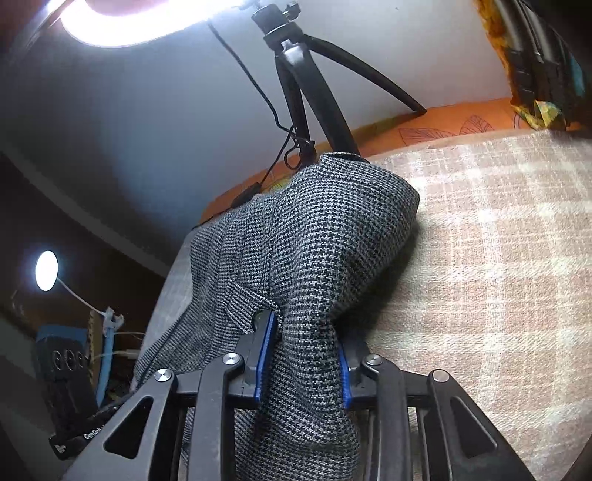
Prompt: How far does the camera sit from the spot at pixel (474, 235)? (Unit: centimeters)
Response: I'd estimate 10.9 centimeters.

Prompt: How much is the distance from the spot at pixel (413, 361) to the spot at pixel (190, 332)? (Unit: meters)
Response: Somewhere around 0.175 meters.

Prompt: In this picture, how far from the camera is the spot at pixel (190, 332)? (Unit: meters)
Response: Approximately 0.178 meters.

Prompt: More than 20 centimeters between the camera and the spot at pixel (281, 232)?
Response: Nope.

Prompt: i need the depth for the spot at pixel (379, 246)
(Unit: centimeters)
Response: Roughly 10.5 centimeters from the viewpoint.

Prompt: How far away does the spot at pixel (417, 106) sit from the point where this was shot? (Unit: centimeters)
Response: 19.1 centimeters, roughly.

